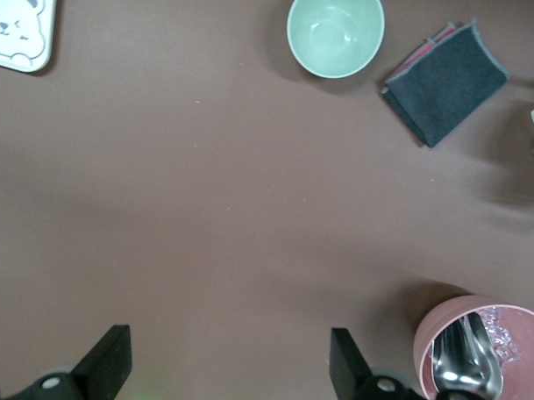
In the tool frame, the green bowl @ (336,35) is offset from the fingertips by 12.4cm to the right, 26.4cm up and 32.7cm forward.
